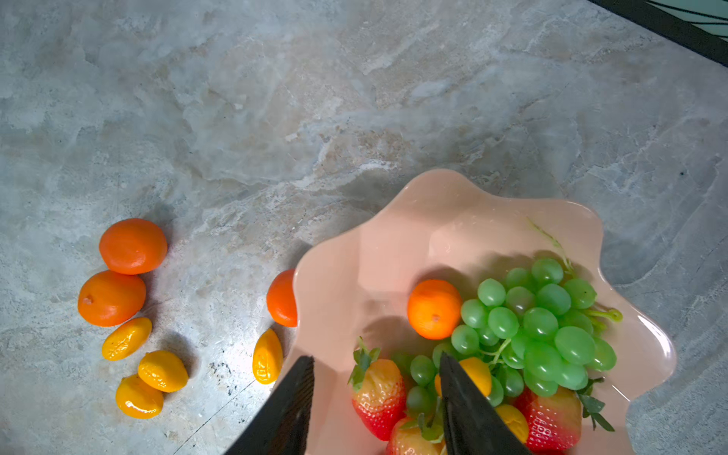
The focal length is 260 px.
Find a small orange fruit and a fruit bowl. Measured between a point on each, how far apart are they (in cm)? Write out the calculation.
Small orange fruit: at (132, 245), depth ≈ 19.9 cm
Fruit bowl: at (458, 234), depth ≈ 19.4 cm
Offset across the image ≈ 25.3 cm
Depth offset = 19.9 - 19.4 = 0.5 cm
Distance = √(offset across the image² + depth offset²) = √(25.3² + 0.5²) = 25.3 cm
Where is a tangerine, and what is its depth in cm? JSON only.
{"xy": [436, 300], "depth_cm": 19.1}
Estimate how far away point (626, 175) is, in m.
0.23
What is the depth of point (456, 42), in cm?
22.8
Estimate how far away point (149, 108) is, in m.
0.23
